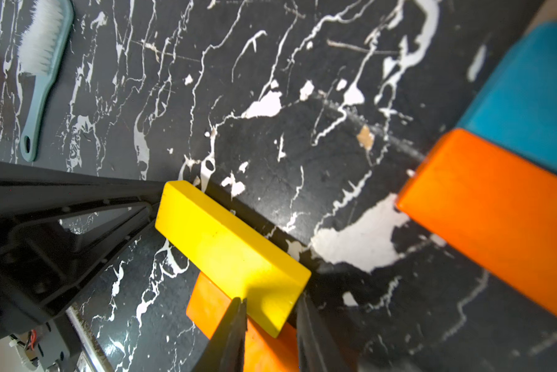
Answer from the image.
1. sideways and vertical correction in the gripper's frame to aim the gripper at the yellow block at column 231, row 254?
left: 0.018 meters, up: 0.023 meters
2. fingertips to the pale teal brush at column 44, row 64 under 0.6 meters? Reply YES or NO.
YES
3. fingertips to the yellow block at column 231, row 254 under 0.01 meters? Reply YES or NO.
NO
